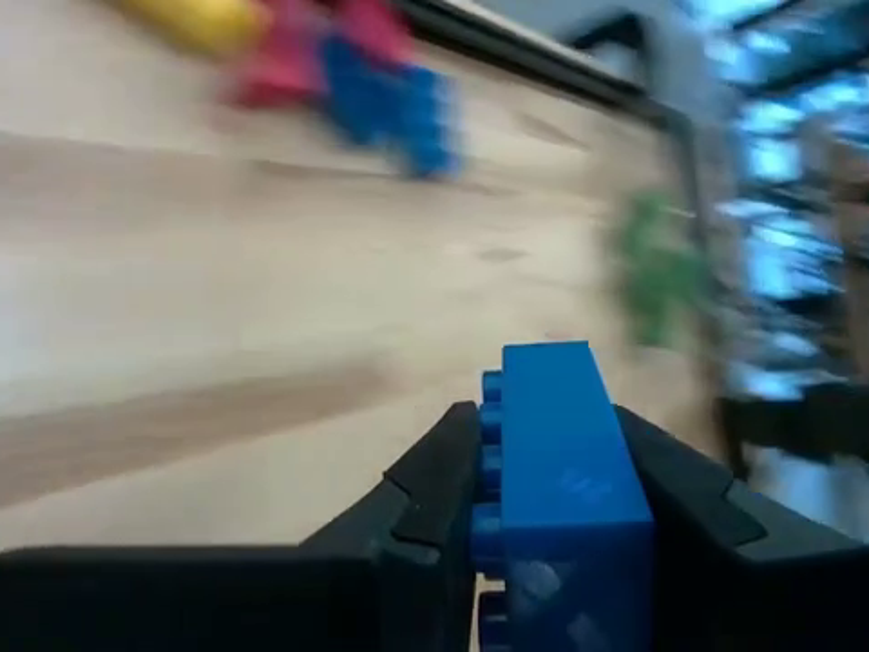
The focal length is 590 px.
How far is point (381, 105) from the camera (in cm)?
32.3
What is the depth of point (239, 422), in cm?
26.1
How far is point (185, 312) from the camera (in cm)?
24.9
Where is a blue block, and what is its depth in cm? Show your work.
Pixel: (565, 475)
Edge pixels: (498, 496), (645, 496)
Size in pixels = 645 - 498 = 147 px
Physical size ≈ 1.8 cm
Depth = focal length × physical size / size in pixels = 590 × 1.8 / 147 = 7.2 cm
